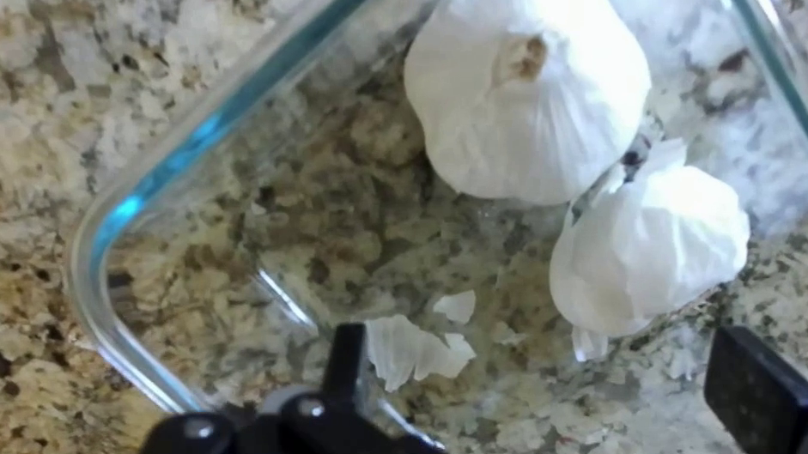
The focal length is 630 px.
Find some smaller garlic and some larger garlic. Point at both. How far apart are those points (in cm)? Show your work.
Smaller garlic: at (647, 247), depth ≈ 16.3 cm
Larger garlic: at (526, 99), depth ≈ 14.5 cm
Offset in the image plane ≈ 4.7 cm
Depth offset = 16.3 - 14.5 = 1.8 cm
Straight-line distance = √(offset in the image plane² + depth offset²) = √(4.7² + 1.8²) = 5.0 cm
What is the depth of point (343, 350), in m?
0.14
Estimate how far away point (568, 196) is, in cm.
16.5
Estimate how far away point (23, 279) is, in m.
0.21
